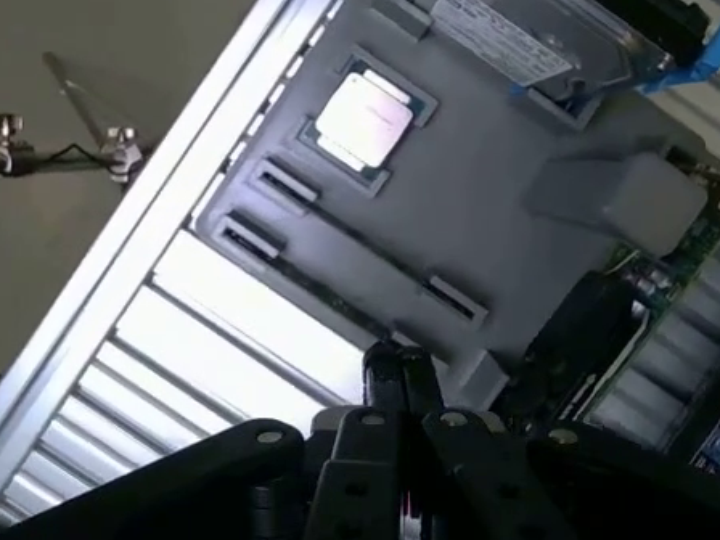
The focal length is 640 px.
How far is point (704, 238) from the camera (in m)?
0.285
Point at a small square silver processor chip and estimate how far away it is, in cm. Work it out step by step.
Pixel: (365, 119)
Endpoints: (339, 157), (388, 83)
Size in the image = sqrt((388 - 339)**2 + (157 - 83)**2) = 89 px
Physical size ~ 4.7 cm
Depth = focal length * physical size / size in the image = 640 * 4.7 / 89 = 33.8 cm
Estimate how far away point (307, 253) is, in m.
0.353
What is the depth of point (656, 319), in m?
0.283
